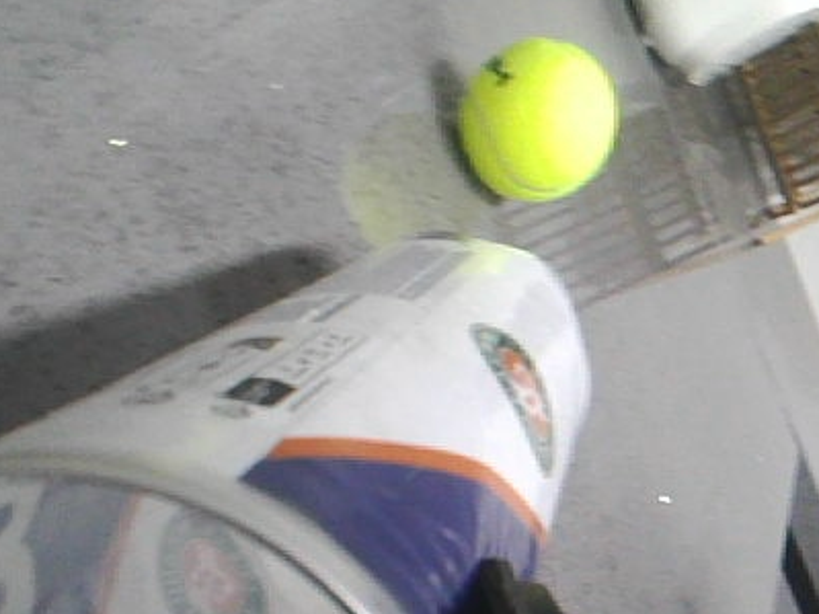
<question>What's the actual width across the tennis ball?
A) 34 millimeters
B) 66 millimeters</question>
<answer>B</answer>
